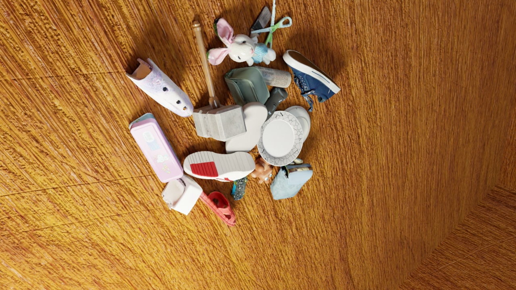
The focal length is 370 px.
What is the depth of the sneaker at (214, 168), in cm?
117.4
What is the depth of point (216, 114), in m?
0.97
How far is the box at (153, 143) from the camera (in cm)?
104.0
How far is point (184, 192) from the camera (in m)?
1.05
